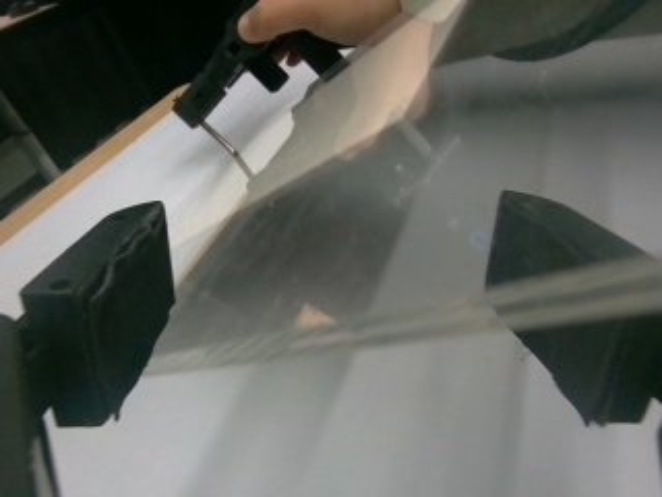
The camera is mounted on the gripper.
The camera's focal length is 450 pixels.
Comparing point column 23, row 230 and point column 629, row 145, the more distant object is point column 23, row 230.
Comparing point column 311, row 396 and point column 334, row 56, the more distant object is point column 334, row 56.
